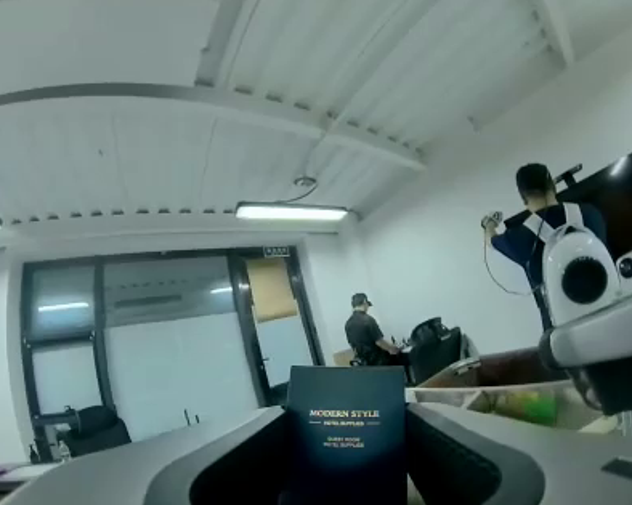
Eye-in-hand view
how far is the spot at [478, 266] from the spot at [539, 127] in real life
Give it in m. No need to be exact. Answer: I'd say 1.6 m.
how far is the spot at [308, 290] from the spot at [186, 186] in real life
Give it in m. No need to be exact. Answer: I'd say 2.0 m.
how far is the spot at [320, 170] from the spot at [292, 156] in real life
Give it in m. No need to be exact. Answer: I'd say 0.4 m.
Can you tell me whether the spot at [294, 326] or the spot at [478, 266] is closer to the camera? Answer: Pretty sure it's the spot at [478, 266].
